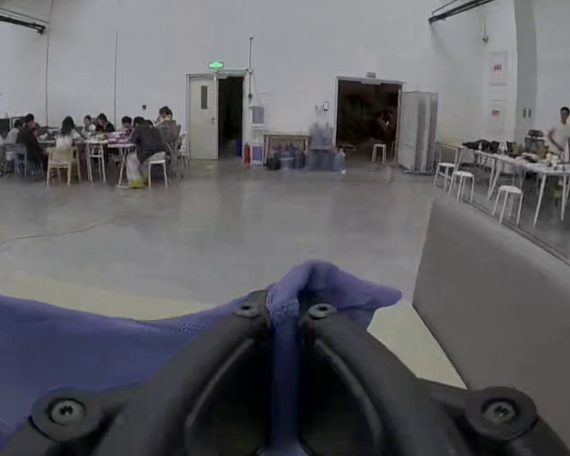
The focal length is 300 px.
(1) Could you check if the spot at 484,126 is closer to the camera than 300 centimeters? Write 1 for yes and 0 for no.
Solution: 0
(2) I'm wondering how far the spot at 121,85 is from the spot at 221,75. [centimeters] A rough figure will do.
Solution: 265 centimeters.
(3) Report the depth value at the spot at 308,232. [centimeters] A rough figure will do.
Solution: 329 centimeters.
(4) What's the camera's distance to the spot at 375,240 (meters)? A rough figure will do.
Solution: 3.12 meters.
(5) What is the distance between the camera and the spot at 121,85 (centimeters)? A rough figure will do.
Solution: 598 centimeters.
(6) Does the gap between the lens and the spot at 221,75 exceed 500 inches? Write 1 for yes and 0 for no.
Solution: 0
